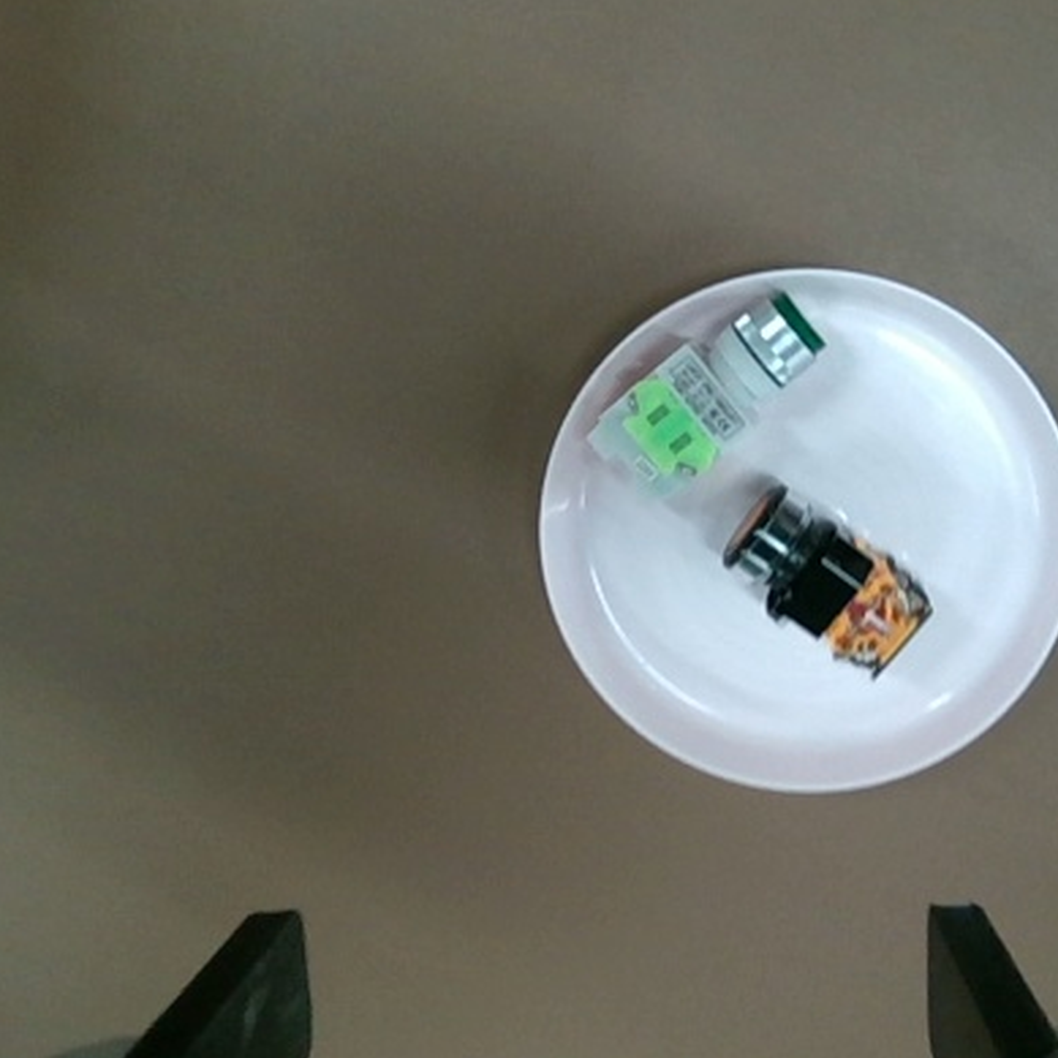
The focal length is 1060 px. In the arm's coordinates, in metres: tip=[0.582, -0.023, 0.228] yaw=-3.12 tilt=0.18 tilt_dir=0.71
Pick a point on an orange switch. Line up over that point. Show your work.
Orange switch: at (833, 583)
Spot straight below the gripper: (737, 564)
Gap right in the image ≈ 0.034 m
Gap up in the image ≈ 0.001 m
Image right, in the arm's axes = (cos(yaw), sin(yaw)) = (cos(-3.12), sin(-3.12)) = (-1.000, -0.022)
Image up, in the arm's axes = (-sin(yaw), cos(yaw)) = (0.022, -1.000)
Move = gap right * image right + gap up * image up = 0.034 * (-1.000, -0.022) + 0.001 * (0.022, -1.000) = (-0.034, -0.002) m
Goal = tip + move = (0.582, -0.023) + (-0.034, -0.002) = (0.548, -0.025) m
Length of the move = sqrt((-0.034)^2 + (-0.002)^2) = 0.034 m
Already lined up (within 0.02 m)? 0.034 >= 0.02, so no
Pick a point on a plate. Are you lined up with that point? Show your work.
Plate: at (966, 675)
Spot straight below the gripper: (737, 564)
Gap right in the image ≈ 0.083 m
Gap up in the image ≈ -0.040 m
Image right, in the arm's axes = (cos(yaw), sin(yaw)) = (cos(-3.12), sin(-3.12)) = (-1.000, -0.022)
Image up, in the arm's axes = (-sin(yaw), cos(yaw)) = (0.022, -1.000)
Move = gap right * image right + gap up * image up = 0.083 * (-1.000, -0.022) + (-0.040) * (0.022, -1.000) = (-0.084, 0.038) m
Goal = tip + move = (0.582, -0.023) + (-0.084, 0.038) = (0.498, 0.015) m
Length of the move = sqrt((-0.084)^2 + 0.038^2) = 0.092 m
Lined up (within 0.02 m)? 0.092 >= 0.02, so no
